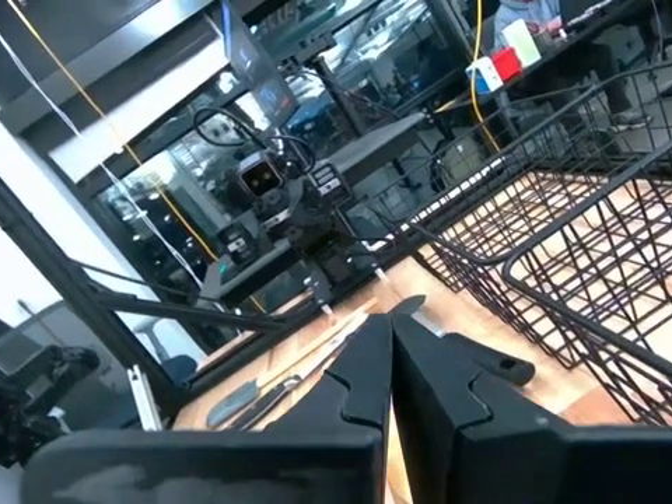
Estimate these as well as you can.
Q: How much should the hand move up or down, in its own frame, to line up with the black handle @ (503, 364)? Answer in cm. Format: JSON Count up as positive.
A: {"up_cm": -16.5}
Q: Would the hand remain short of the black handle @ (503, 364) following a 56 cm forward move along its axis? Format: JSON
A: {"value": false}
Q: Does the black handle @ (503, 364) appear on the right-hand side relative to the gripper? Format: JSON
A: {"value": true}
